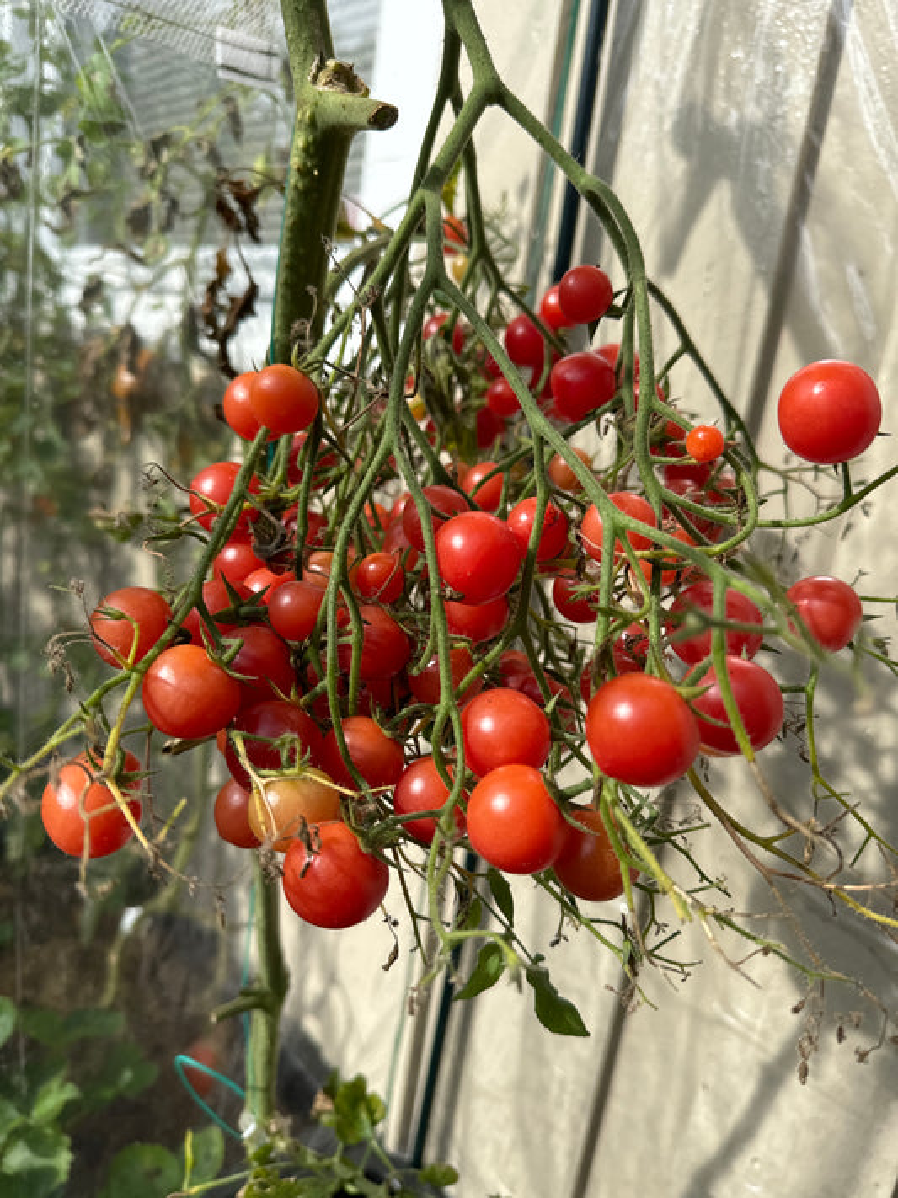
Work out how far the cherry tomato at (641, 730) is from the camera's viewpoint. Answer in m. Around 0.250 m.
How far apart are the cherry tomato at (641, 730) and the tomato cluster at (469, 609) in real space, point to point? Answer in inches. approx 3.0 in
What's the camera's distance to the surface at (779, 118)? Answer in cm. Depth: 43.7 cm.
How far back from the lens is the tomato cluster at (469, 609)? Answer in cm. Maybe 31.2 cm.
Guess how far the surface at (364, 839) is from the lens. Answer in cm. I'd say 29.5 cm.
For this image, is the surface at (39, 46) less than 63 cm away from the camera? Yes.
